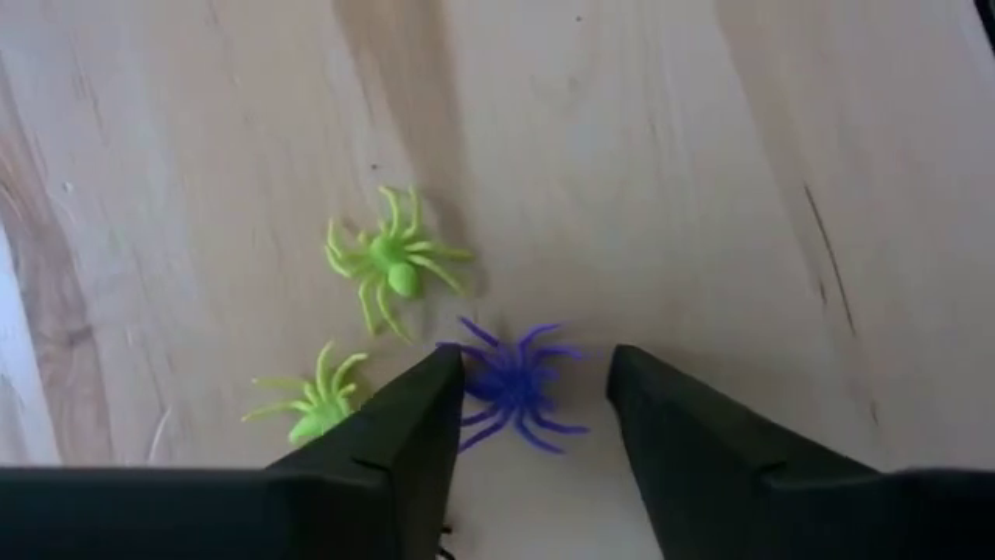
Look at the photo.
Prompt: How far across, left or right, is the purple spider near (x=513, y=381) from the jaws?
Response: It's 7 mm to the left.

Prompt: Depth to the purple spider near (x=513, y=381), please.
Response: Somewhere near 101 mm.

